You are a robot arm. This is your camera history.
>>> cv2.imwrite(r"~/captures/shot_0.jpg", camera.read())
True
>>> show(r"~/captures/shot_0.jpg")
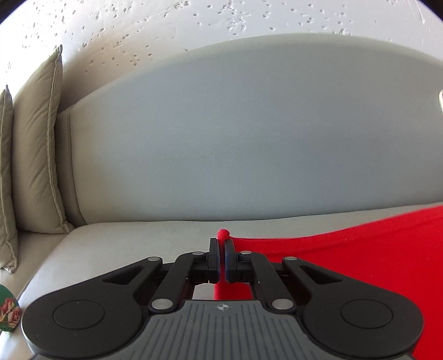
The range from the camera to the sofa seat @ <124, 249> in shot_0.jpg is 25.8 cm.
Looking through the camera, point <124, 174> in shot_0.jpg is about 33.8 cm away.
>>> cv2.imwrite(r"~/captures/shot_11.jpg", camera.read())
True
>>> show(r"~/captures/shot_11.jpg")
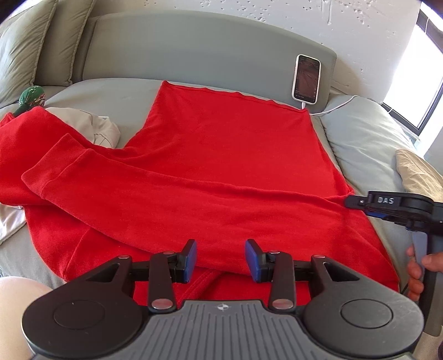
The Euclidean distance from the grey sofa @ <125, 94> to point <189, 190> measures 37.0 cm.
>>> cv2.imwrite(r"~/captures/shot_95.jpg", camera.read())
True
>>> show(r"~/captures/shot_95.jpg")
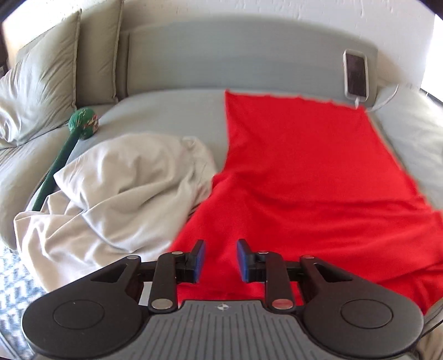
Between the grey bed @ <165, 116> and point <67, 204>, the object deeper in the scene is the grey bed @ <165, 116>.
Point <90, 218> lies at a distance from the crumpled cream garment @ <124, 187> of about 5.4 cm.
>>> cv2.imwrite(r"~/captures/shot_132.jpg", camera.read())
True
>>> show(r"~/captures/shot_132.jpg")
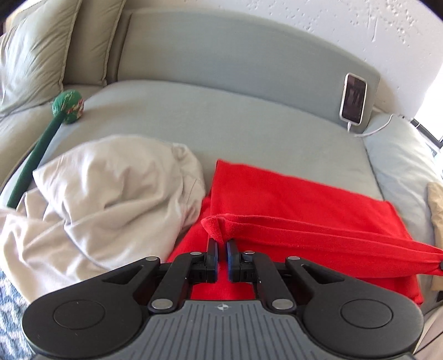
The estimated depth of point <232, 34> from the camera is 47.3 cm.
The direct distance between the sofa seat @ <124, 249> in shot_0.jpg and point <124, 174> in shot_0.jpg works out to 14.4 cm.
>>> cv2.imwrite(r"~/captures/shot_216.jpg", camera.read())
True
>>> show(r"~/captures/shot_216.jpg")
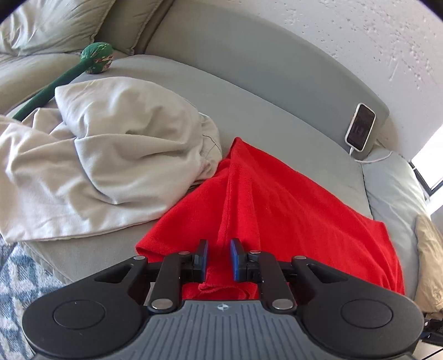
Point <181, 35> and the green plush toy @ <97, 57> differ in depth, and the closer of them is the green plush toy @ <97, 57>.
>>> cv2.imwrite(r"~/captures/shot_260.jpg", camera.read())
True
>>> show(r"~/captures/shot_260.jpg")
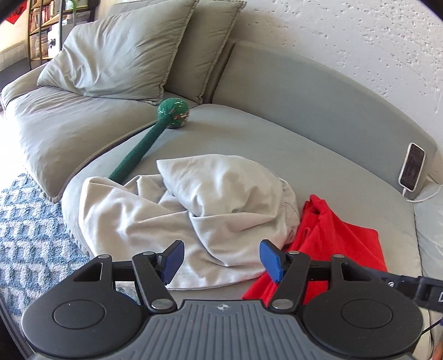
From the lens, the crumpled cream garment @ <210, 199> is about 24.2 cm away.
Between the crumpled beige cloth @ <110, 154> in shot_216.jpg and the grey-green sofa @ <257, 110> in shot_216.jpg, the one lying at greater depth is the grey-green sofa.
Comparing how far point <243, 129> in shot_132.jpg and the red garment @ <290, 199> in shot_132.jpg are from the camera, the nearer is the red garment @ <290, 199> in shot_132.jpg.
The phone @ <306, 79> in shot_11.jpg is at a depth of 52.6 cm.
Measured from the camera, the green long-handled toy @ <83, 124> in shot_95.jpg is 38.2 cm away.
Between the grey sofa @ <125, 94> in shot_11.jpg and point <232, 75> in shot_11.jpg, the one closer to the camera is the grey sofa @ <125, 94> in shot_11.jpg.
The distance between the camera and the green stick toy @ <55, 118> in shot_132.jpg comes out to 29.6 cm.
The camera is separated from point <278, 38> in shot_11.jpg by 48.8 cm.
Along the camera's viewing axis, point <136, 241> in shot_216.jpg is 15.9 cm out.
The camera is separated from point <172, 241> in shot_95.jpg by 19.7 cm.
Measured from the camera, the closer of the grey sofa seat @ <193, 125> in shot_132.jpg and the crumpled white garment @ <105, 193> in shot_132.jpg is the crumpled white garment.
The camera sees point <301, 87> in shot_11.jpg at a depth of 53.6 cm.
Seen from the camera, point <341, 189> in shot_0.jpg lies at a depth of 24.8 cm.
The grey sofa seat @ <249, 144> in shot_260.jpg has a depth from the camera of 49.5 cm.
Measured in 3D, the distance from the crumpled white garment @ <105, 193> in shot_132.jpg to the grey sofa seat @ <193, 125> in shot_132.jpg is 26.2 cm.
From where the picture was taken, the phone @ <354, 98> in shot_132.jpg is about 50.1 cm away.
